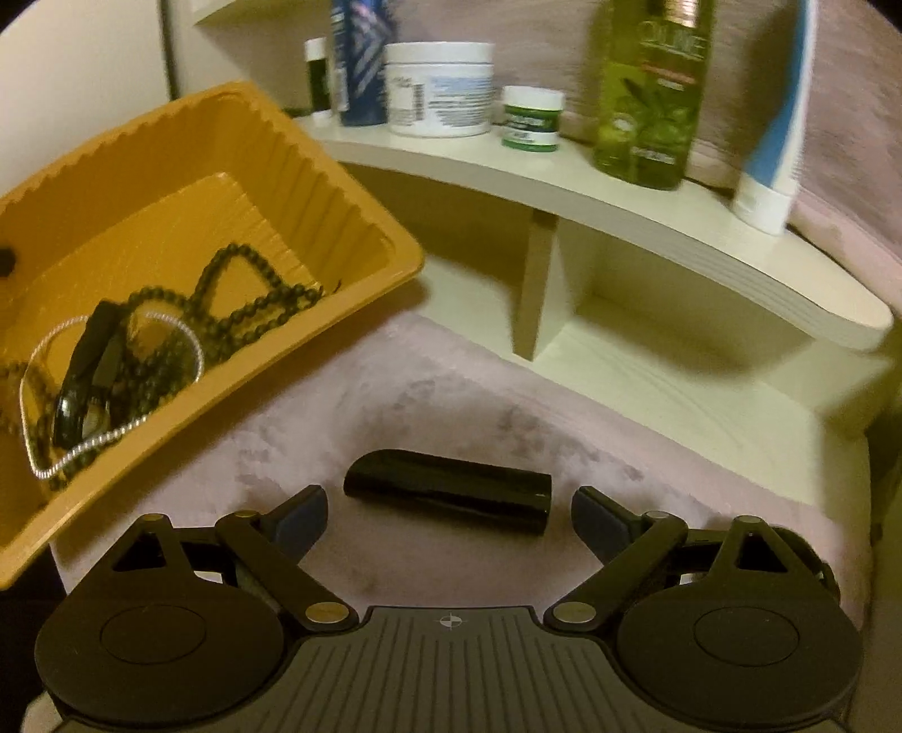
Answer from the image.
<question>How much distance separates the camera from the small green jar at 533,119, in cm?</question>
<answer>Estimated at 17.6 cm.</answer>
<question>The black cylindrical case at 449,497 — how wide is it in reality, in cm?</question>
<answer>Probably around 2.0 cm.</answer>
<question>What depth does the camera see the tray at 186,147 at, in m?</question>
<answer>Looks like 0.218 m.</answer>
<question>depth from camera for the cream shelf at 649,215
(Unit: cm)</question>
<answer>Around 13.9 cm.</answer>
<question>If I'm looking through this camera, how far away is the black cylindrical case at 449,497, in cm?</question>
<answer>15.1 cm from the camera.</answer>
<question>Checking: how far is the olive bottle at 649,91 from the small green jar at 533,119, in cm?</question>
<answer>My estimate is 6.4 cm.</answer>
